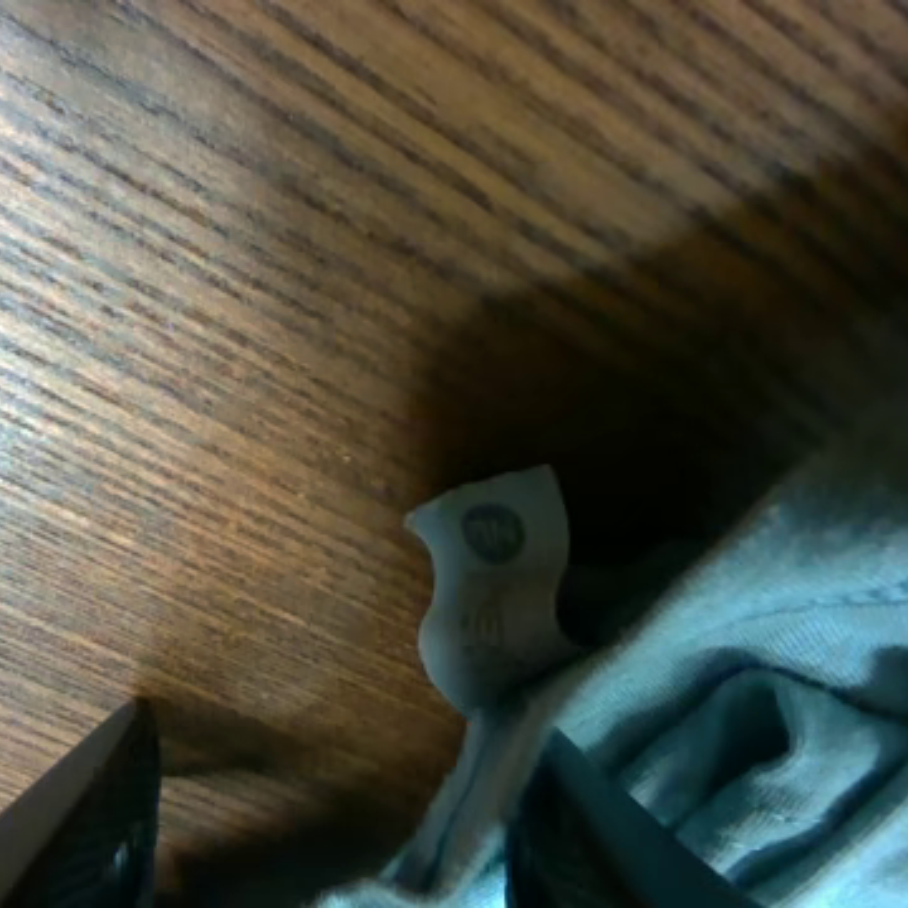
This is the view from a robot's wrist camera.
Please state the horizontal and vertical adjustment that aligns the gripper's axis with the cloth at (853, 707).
2.1 inches to the right, 0.5 inches up
